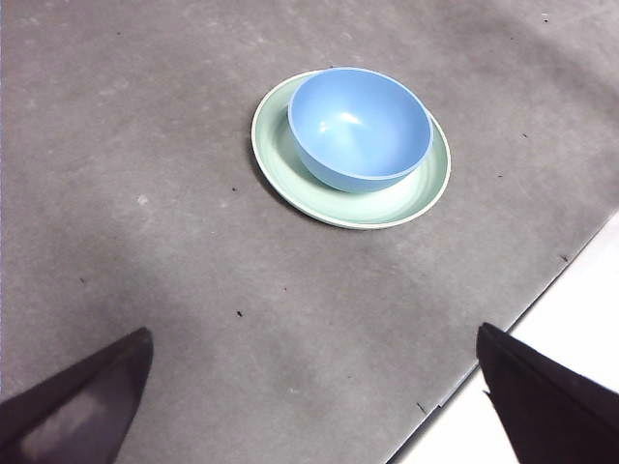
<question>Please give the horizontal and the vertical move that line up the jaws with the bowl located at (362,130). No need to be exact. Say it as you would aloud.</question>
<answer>right five centimetres and up one centimetre</answer>
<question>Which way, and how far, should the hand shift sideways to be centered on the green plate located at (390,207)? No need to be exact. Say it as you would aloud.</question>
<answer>right seven centimetres</answer>
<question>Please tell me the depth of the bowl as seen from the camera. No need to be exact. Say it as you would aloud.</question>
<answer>forty-six centimetres</answer>
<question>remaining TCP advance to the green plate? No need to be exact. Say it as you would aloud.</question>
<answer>thirty centimetres</answer>
